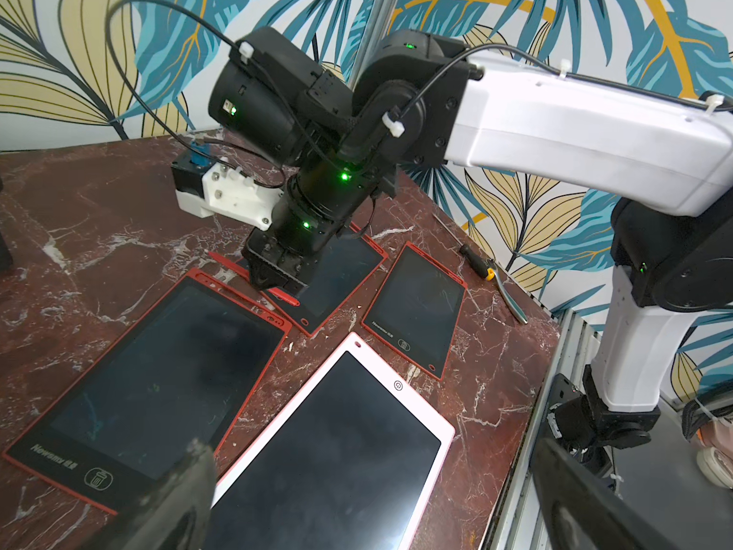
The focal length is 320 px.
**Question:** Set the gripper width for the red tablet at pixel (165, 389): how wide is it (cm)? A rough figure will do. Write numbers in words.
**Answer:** Twelve centimetres

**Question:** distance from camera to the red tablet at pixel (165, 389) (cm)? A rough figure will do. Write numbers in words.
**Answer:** Thirty-two centimetres

